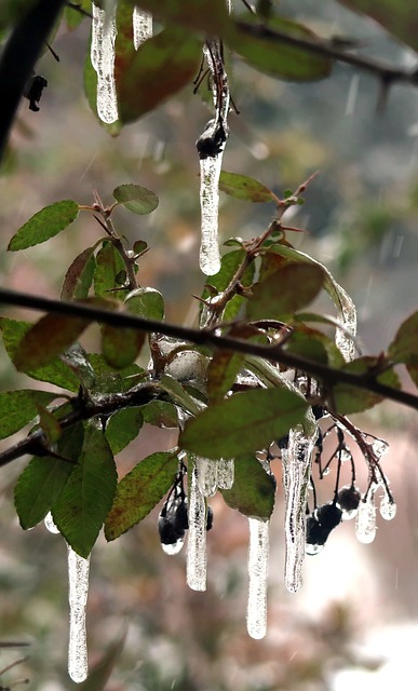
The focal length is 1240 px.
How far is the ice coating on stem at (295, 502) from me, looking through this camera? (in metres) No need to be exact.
0.34
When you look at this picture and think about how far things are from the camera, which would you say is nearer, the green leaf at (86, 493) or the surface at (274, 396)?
surface at (274, 396)
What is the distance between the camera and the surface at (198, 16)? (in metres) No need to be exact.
0.20
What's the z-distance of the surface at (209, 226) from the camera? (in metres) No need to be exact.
0.39
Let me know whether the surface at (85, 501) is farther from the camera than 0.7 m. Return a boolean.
false
